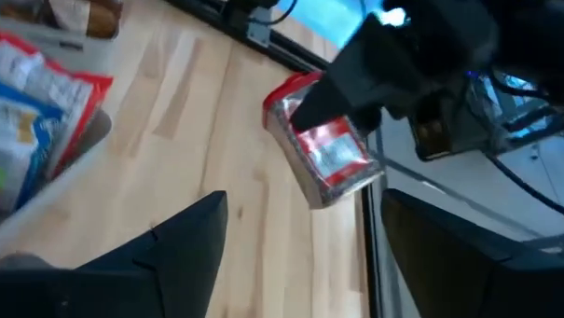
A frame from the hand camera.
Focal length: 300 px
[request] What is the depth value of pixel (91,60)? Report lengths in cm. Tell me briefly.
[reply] Looking through the camera, pixel (91,60) is about 40.7 cm away.
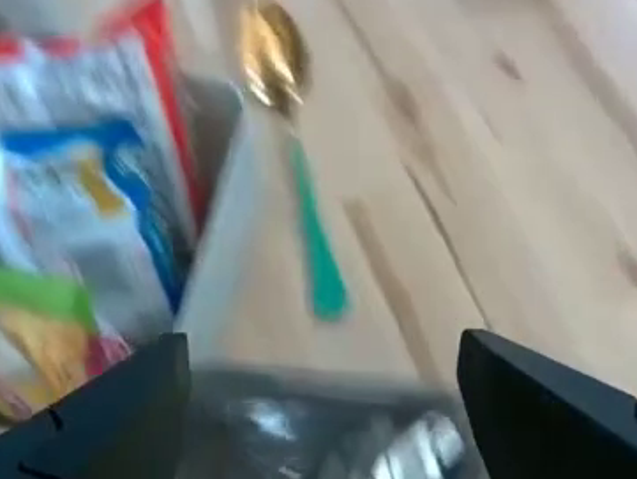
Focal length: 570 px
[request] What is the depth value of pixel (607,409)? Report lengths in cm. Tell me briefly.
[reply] Looking through the camera, pixel (607,409) is about 7.7 cm away.
